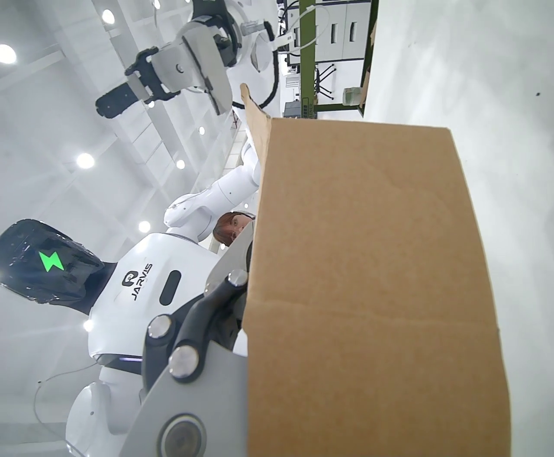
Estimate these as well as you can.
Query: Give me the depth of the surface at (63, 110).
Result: 2992 mm, roughly.
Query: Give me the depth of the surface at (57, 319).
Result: 2882 mm, roughly.
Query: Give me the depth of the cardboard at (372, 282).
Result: 57 mm, roughly.
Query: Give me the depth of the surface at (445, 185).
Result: 71 mm, roughly.
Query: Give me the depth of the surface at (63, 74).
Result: 2909 mm, roughly.
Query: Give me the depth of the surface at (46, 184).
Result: 2848 mm, roughly.
